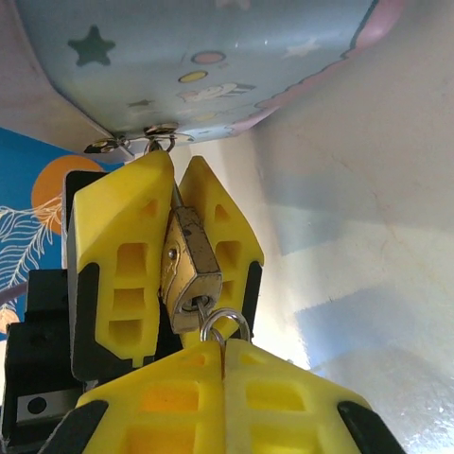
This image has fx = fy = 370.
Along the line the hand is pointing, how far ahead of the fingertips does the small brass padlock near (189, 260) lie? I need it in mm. 14 millimetres along the approach axis.
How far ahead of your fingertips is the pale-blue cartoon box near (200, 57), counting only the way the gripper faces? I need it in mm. 6 millimetres.
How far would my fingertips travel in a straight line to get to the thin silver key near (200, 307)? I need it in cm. That's about 1.7 centimetres.
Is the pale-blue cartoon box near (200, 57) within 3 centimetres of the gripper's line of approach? No
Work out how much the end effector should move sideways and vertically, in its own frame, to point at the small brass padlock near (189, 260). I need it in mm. It's 9 millimetres to the left and 21 millimetres up in the gripper's frame.
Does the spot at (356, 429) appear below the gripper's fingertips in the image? Yes.
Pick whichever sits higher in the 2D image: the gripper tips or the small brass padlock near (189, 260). In the 2D image, the small brass padlock near (189, 260) appears higher than the gripper tips.
